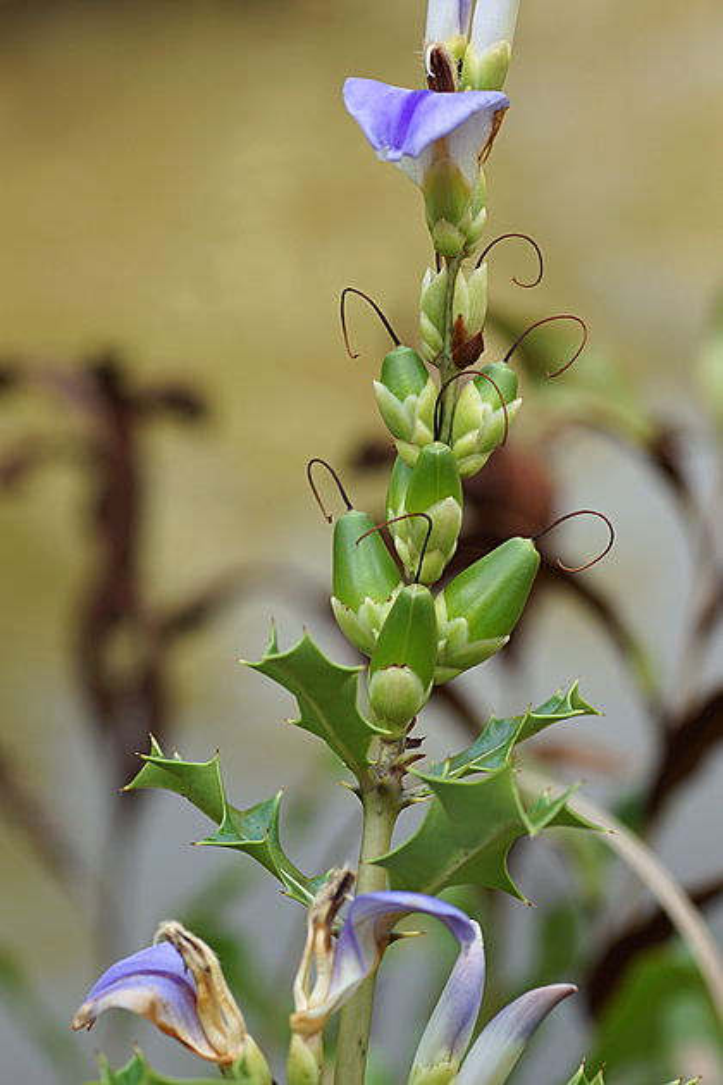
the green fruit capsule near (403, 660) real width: 1.1 cm.
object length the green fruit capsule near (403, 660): 2.7 cm.
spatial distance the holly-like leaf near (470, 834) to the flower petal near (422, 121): 12.4 cm.
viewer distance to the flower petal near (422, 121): 34.8 cm.
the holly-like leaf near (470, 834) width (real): 2.6 cm.
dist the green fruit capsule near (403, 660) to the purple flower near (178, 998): 7.1 cm.
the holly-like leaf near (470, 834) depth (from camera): 36.3 cm.
